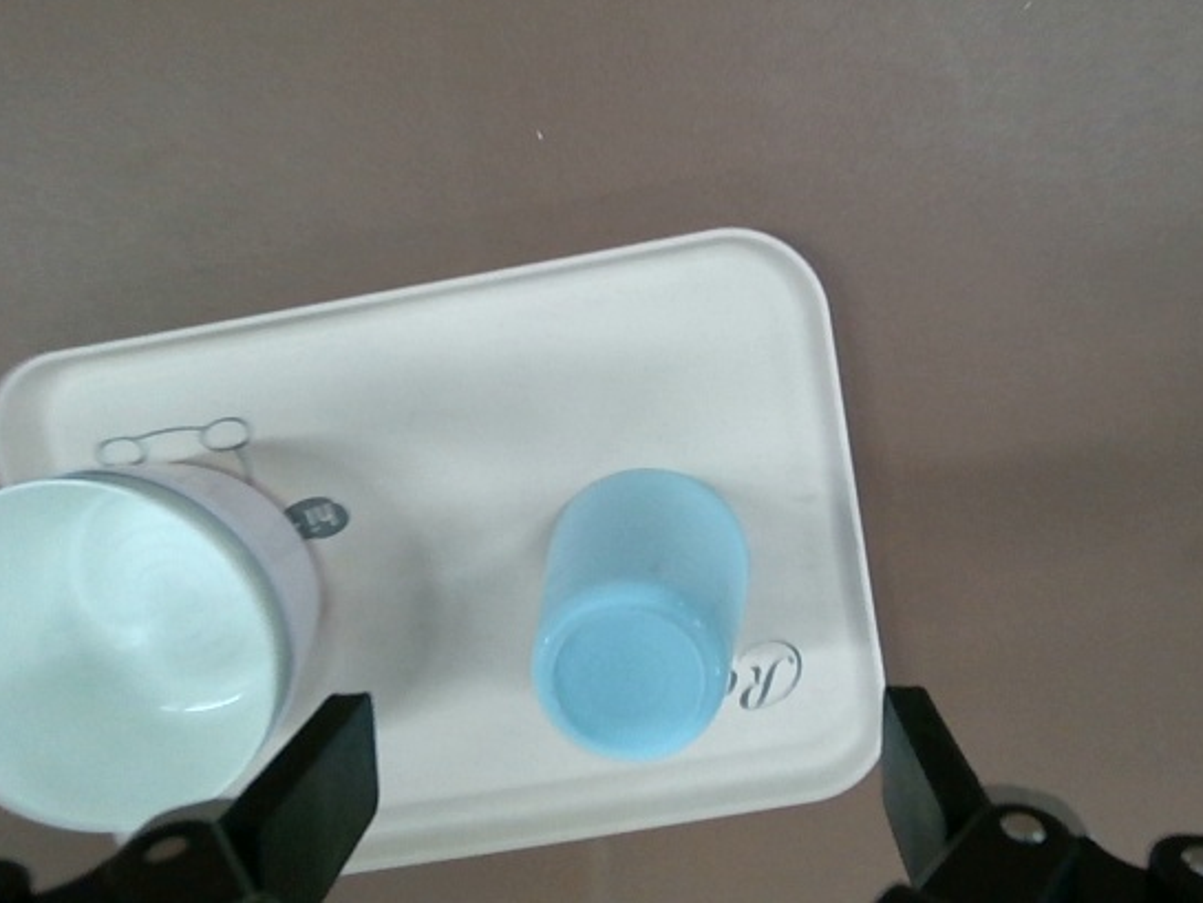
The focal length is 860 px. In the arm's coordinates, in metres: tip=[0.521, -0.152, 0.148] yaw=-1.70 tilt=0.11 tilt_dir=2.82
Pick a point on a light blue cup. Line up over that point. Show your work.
Light blue cup: at (647, 555)
Where the gripper would land: (666, 479)
Error right in the picture ≈ -0.004 m
Error up in the picture ≈ -0.008 m
Picture right, in the arm's axes = (cos(yaw), sin(yaw)) = (cos(-1.70), sin(-1.70)) = (-0.129, -0.992)
Picture up, in the arm's axes = (-sin(yaw), cos(yaw)) = (0.992, -0.129)
Move = error right * picture right + error up * picture up = -0.004 * (-0.129, -0.992) + (-0.008) * (0.992, -0.129) = (-0.007, 0.005) m
Target = tip + move = (0.521, -0.152) + (-0.007, 0.005) = (0.514, -0.147) m
Length of the move = sqrt((-0.007)^2 + 0.005^2) = 0.009 m
Lined up before the move (within 0.02 m)? 0.009 < 0.02, so yes
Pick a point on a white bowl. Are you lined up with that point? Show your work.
White bowl: at (146, 595)
Where the gripper would land: (666, 479)
Error right in the picture ≈ -0.190 m
Error up in the picture ≈ -0.039 m
Picture right, in the arm's axes = (cos(yaw), sin(yaw)) = (cos(-1.70), sin(-1.70)) = (-0.129, -0.992)
Picture up, in the arm's axes = (-sin(yaw), cos(yaw)) = (0.992, -0.129)
Move = error right * picture right + error up * picture up = -0.190 * (-0.129, -0.992) + (-0.039) * (0.992, -0.129) = (-0.014, 0.194) m
Target = tip + move = (0.521, -0.152) + (-0.014, 0.194) = (0.507, 0.042) m
Length of the move = sqrt((-0.014)^2 + 0.194^2) = 0.195 m
Lined up (within 0.02 m)? 0.195 >= 0.02, so no
